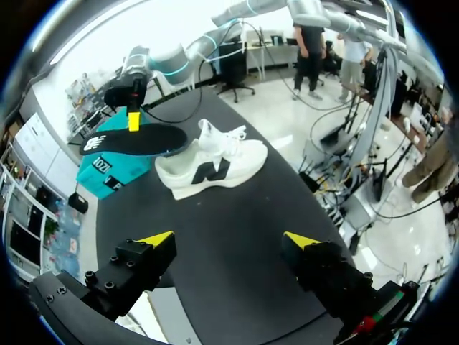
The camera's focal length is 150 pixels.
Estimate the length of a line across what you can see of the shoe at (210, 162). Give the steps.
Real span ≈ 25.2 cm
Opposite edges: (173, 195), (245, 132)
Span in the image = sqrt((245 - 173)^2 + (195 - 132)^2) = 96 px
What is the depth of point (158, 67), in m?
0.35
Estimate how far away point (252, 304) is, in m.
0.22
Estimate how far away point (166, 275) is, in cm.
28.0
